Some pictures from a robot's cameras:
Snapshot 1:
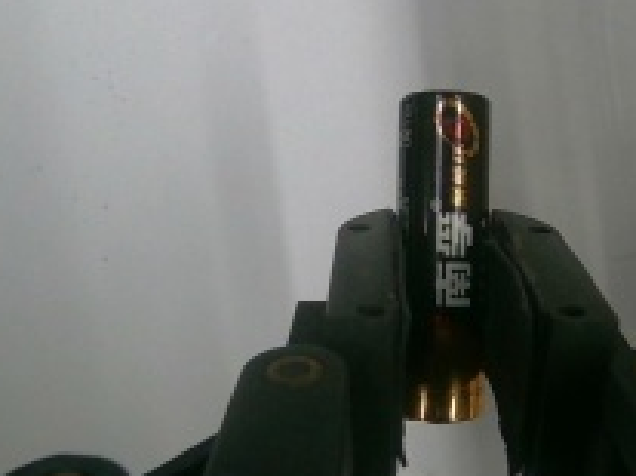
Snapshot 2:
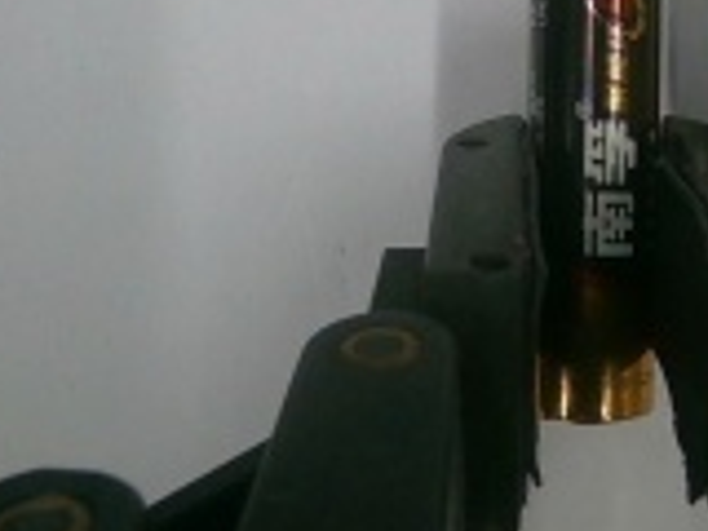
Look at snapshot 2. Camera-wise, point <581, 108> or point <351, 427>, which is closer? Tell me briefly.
Pretty sure it's point <351, 427>.
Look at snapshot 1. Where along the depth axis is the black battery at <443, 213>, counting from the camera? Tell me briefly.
The depth is 9 cm.
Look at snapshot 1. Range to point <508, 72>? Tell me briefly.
Depth: 18 cm.
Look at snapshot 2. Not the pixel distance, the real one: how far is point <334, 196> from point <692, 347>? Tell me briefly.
About 6 cm, straight-line.
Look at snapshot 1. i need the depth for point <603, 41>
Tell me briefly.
Point <603, 41> sits about 18 cm away.
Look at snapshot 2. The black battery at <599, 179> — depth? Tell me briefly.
The black battery at <599, 179> sits about 9 cm away.
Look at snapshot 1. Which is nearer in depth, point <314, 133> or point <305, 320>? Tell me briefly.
Point <305, 320> is closer.
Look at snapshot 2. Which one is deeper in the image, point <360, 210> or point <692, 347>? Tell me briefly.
Point <360, 210> is the more distant one.
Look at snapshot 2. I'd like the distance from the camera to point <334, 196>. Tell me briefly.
Roughly 12 cm.
